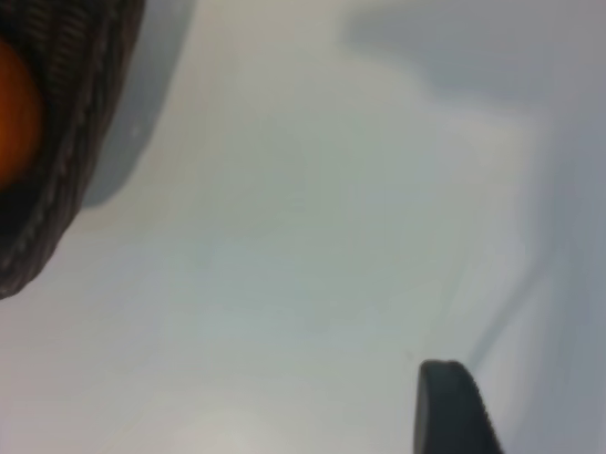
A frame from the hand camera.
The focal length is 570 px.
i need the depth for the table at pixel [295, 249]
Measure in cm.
~29.2cm
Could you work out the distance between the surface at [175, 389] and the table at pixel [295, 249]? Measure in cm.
~9.7cm
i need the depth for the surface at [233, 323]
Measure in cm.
~29.6cm
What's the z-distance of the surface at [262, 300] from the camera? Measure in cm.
~29.4cm
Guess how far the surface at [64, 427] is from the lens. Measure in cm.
~30.3cm
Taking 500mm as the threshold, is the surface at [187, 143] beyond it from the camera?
No
